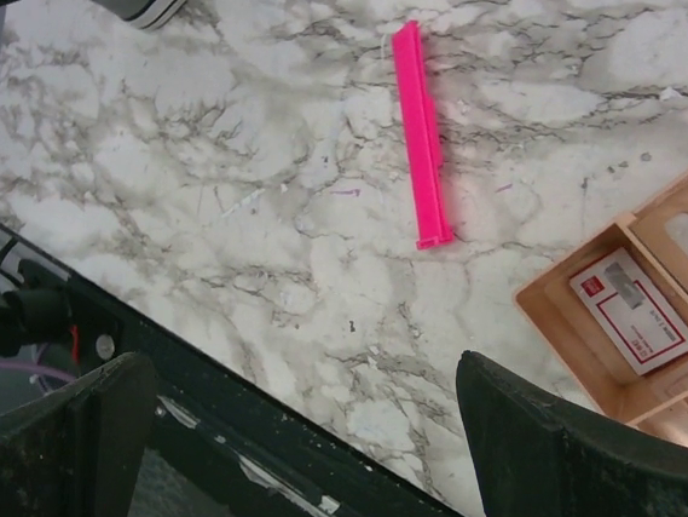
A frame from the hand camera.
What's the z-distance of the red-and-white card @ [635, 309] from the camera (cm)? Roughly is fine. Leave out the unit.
31
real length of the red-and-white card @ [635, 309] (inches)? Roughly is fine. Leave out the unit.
3
